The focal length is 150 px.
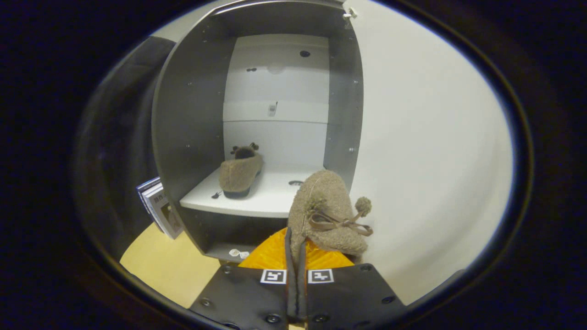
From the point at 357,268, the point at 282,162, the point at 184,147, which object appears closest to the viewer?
the point at 357,268

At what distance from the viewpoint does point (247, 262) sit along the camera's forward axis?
8.1cm

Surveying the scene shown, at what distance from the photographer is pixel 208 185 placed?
0.314 meters

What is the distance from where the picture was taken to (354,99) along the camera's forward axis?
259 millimetres

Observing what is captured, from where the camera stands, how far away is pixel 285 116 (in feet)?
1.485

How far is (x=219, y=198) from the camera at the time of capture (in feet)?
0.884

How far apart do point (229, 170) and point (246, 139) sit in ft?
0.830

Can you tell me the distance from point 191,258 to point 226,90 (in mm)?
697

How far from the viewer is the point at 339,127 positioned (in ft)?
1.171

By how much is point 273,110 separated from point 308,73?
193 mm

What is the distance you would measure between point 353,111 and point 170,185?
0.400 metres

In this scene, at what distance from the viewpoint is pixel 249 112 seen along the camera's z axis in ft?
1.442

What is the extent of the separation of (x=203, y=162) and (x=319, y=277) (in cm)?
39.9

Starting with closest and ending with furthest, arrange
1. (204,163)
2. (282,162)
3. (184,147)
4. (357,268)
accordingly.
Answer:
(357,268) → (184,147) → (204,163) → (282,162)

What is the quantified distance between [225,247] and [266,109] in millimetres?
489

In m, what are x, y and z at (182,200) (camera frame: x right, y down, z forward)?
(-0.239, 0.069, 0.240)

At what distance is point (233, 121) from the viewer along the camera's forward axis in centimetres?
44.6

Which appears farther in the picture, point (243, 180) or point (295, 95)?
point (295, 95)

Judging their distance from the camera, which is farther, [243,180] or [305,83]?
[305,83]

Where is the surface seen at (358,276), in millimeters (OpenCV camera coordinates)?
(33, 65, 57)

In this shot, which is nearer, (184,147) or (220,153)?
(184,147)

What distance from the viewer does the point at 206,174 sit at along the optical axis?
36.2cm

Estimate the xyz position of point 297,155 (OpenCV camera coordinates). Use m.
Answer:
(-0.001, -0.060, 0.508)
